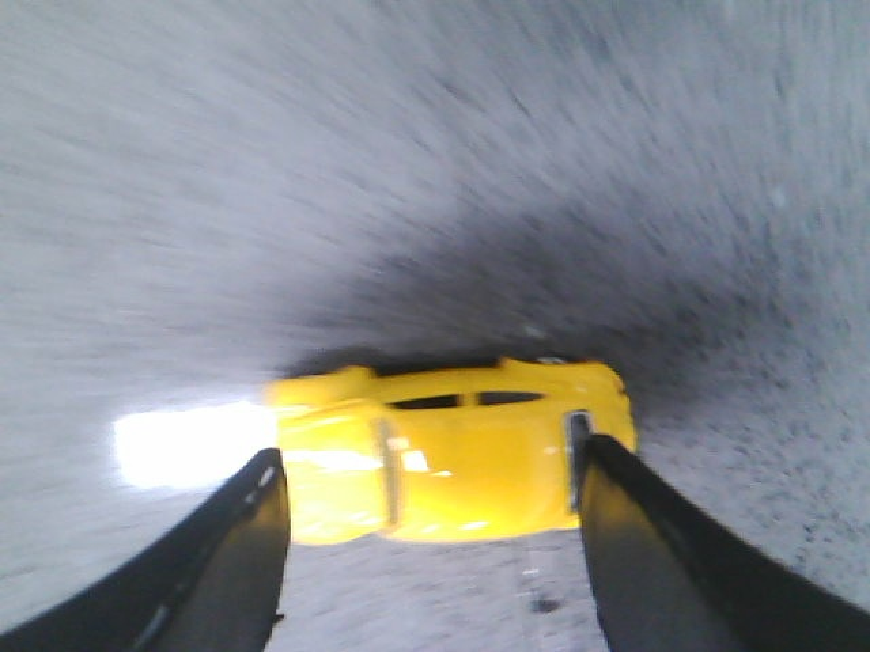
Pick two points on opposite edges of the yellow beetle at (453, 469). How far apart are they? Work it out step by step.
True size ≈ 4.4 cm
Edges: (448, 370), (457, 541)
Size in the image = √((457 - 448)² + (541 - 370)²) = 171 px
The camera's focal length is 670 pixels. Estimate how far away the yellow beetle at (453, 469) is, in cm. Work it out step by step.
Depth = focal length × true size / size in the image = 670 × 4.4 / 171 = 17.2 cm
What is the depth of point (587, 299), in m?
0.20
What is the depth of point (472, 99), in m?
0.20
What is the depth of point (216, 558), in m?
0.08
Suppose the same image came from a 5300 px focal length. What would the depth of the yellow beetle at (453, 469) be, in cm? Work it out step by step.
Depth = focal length × true size / size in the image = 5300 × 4.4 / 171 = 136.4 cm
